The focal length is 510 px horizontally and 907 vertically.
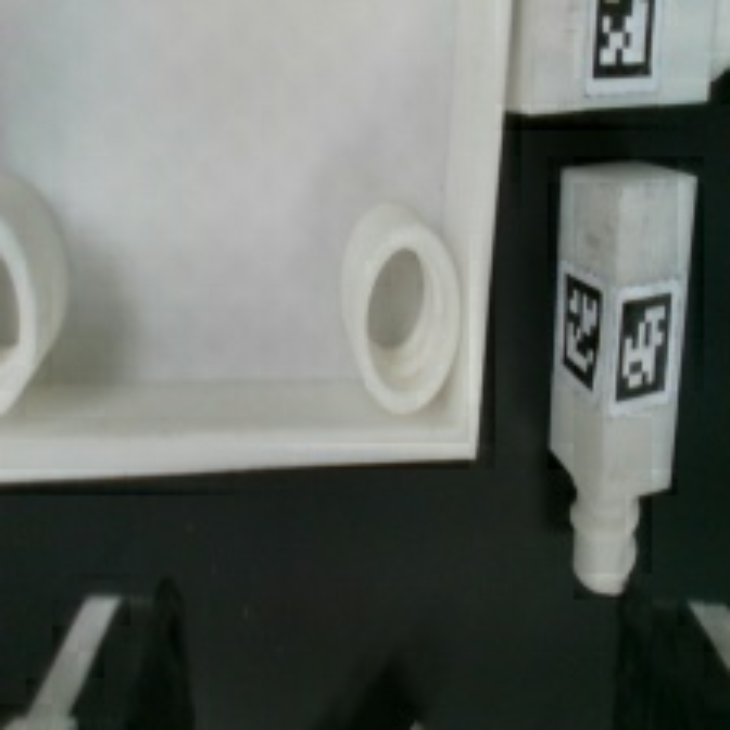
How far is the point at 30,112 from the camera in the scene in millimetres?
144

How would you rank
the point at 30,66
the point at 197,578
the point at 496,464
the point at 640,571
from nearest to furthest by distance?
the point at 30,66 < the point at 197,578 < the point at 496,464 < the point at 640,571

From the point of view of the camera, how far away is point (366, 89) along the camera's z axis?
0.16 m

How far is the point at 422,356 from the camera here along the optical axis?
165 mm

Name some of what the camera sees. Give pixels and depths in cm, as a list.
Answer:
- round socket (408,311): 17.5 cm
- white tabletop (229,441): 14.4 cm
- white leg (611,327): 17.1 cm

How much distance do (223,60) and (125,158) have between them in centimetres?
3.3

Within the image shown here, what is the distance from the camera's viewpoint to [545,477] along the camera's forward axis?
208 mm

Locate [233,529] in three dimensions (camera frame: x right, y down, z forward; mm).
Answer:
(-48, 33, 179)

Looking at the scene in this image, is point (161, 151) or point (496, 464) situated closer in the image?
point (161, 151)

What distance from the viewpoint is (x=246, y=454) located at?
0.476 feet

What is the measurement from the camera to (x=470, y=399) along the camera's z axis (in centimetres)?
15.9

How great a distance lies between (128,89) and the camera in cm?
14.9

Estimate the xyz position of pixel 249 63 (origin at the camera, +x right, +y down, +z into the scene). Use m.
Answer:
(-0.036, -0.050, 0.155)

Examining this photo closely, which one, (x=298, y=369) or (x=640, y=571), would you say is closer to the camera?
(x=298, y=369)

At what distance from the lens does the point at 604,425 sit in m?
0.18

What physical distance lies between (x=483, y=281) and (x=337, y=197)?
0.162ft

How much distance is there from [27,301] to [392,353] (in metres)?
0.10

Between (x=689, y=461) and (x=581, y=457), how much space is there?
0.07 m
